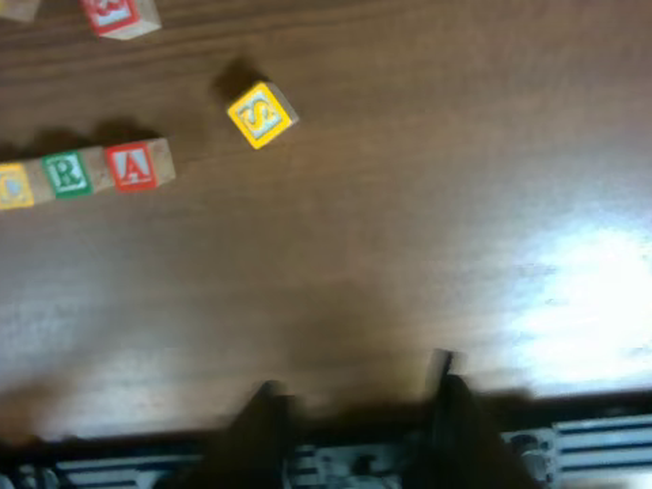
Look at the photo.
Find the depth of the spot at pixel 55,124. 12.6 inches.
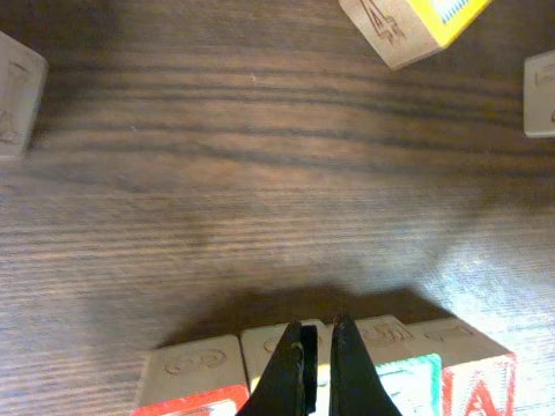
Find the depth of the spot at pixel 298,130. 5.0 inches.
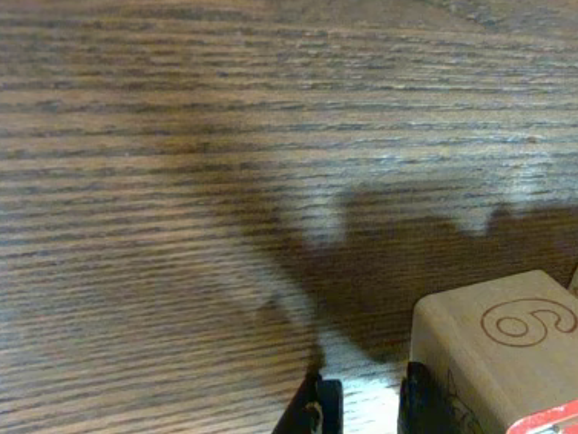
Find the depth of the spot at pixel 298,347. 3.5 inches.
